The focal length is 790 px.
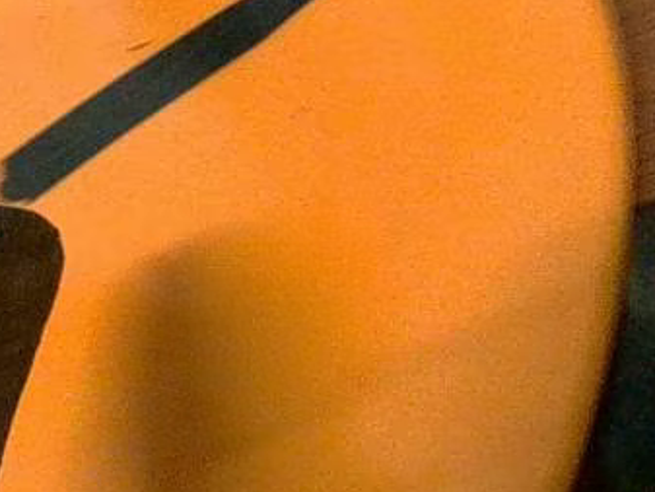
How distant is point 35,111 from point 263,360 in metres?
0.086

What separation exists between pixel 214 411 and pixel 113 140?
0.062 meters

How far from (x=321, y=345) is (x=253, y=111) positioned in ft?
0.157

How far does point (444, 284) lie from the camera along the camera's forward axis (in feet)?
0.328

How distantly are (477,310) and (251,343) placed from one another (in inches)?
1.20

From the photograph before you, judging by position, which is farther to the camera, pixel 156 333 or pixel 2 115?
pixel 2 115

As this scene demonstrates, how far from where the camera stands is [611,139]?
10.1cm

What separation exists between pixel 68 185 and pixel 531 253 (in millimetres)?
85

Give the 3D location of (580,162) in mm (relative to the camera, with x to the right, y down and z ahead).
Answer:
(32, -11, 101)

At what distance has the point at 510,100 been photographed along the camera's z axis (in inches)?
4.33

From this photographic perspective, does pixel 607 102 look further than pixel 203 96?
No

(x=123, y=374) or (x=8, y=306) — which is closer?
(x=8, y=306)

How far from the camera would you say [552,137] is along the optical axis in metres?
0.104

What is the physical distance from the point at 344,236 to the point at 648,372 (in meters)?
0.042

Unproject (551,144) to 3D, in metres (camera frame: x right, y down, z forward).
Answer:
(0.029, -0.013, 0.104)

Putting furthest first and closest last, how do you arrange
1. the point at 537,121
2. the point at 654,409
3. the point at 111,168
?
1. the point at 111,168
2. the point at 537,121
3. the point at 654,409

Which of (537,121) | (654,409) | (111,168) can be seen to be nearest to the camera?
(654,409)

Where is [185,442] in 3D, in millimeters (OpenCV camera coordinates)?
(-19, 25, 102)

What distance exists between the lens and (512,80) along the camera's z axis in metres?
0.111

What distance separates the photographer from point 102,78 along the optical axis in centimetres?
15.5

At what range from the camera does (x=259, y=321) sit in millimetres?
108

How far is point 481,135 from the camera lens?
0.109m

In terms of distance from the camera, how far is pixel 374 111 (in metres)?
0.121
